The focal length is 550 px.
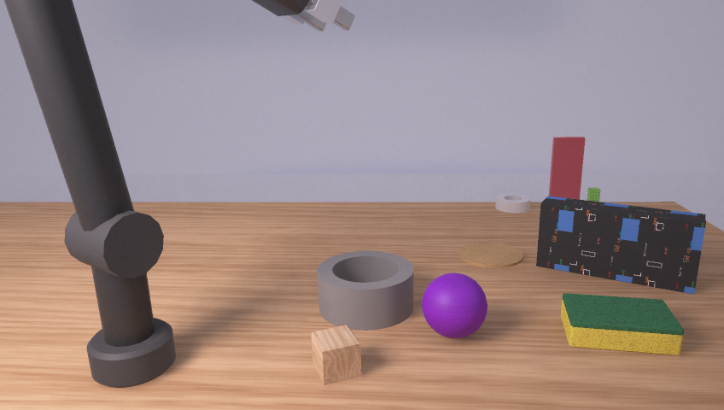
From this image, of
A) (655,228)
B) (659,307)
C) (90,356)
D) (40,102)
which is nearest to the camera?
(40,102)

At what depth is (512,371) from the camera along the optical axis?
0.509m

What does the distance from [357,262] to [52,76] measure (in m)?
0.378

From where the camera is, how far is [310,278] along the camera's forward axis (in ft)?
2.358

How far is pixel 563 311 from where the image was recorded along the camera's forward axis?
1.931 ft

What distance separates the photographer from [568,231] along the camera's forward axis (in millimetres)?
706

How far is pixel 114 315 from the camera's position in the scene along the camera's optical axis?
1.611 ft

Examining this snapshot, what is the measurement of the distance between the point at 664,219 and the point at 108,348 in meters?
0.617

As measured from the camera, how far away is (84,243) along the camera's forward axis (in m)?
0.470

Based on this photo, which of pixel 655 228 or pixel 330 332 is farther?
pixel 655 228

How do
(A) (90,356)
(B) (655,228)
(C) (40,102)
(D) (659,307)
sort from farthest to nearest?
(B) (655,228) → (D) (659,307) → (A) (90,356) → (C) (40,102)

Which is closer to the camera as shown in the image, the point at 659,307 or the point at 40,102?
the point at 40,102

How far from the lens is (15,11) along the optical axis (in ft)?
1.303

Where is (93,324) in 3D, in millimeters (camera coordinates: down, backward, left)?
(134, -614, 302)

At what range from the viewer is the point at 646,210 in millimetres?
673

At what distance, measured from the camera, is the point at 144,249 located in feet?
1.589

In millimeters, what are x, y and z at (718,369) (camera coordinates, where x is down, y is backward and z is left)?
(152, -504, -329)

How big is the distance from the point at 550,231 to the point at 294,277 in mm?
342

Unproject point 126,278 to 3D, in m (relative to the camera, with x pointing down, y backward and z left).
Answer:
(0.066, -0.486, 0.209)

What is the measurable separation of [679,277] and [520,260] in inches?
7.46

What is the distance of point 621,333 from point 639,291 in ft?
0.514

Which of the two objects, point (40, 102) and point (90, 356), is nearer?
point (40, 102)

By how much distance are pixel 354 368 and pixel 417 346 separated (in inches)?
3.24
